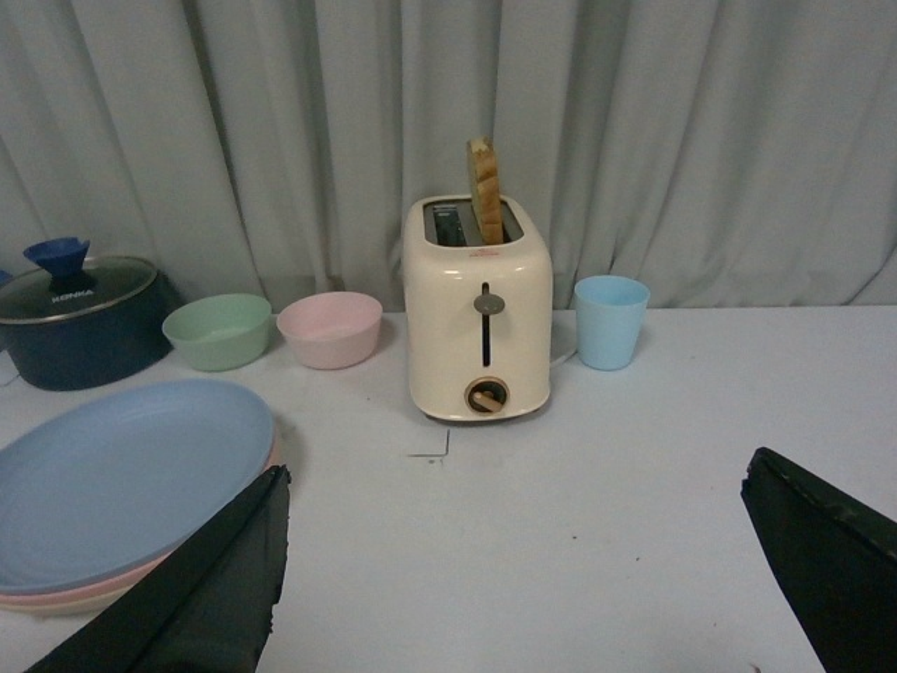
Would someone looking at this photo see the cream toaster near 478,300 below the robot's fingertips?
no

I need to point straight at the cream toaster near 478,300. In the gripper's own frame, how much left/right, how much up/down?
0.014 meters right and 0.120 meters down

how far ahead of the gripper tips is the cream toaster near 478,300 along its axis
0.320 meters

